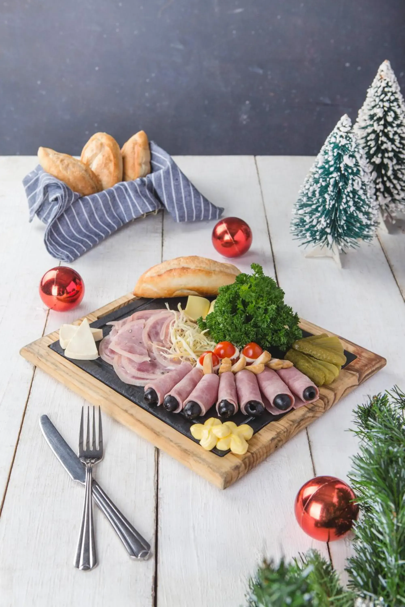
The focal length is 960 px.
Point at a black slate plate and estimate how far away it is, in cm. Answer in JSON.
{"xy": [136, 392], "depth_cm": 91.0}
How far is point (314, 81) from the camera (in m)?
1.673
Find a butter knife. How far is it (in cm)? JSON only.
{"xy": [99, 494], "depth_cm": 81.2}
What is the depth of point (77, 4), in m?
1.580
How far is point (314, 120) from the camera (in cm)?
172.1
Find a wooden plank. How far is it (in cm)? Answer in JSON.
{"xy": [181, 442], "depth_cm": 84.6}
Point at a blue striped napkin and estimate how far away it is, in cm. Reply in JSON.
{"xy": [112, 205], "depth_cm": 126.6}
